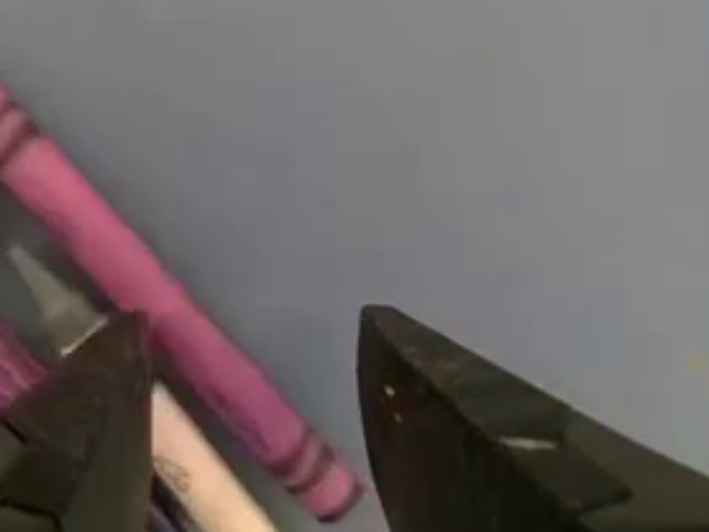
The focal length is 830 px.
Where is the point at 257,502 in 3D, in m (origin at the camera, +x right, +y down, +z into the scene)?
(-0.014, 0.034, 0.122)

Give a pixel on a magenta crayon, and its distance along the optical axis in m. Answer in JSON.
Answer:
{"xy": [147, 287], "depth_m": 0.109}

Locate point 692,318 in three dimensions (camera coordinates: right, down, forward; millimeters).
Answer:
(49, 8, 140)

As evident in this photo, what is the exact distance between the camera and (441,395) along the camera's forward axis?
0.272 ft

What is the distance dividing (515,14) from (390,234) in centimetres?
3.6

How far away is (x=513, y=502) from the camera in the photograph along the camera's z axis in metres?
0.071

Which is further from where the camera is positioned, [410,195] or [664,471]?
[410,195]

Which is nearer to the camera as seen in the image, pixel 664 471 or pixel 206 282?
pixel 664 471

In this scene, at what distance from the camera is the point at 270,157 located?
117 millimetres

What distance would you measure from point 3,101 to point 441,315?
69mm

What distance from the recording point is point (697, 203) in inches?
5.40

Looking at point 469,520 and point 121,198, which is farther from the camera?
point 121,198

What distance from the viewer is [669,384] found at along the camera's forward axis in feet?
0.461

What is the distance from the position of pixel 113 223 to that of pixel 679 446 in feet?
0.307

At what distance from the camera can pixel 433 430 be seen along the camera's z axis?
0.085 m

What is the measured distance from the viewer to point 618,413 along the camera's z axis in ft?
0.456

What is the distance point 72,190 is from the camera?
105 millimetres
